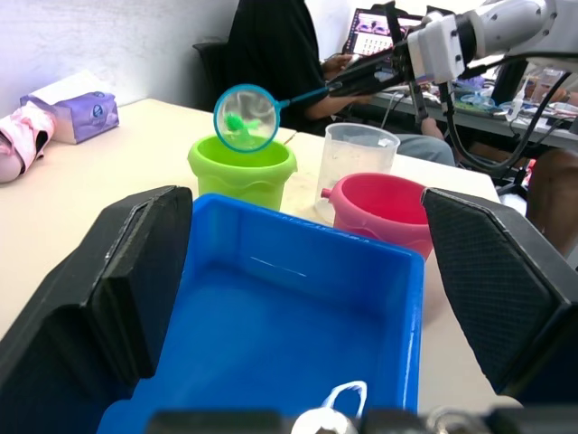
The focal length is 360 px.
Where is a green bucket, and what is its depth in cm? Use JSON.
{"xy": [254, 176], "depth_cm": 35.9}
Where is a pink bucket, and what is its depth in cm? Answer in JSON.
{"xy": [376, 205], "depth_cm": 40.0}
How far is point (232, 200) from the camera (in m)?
0.322
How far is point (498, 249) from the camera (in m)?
0.067
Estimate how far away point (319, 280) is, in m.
0.313
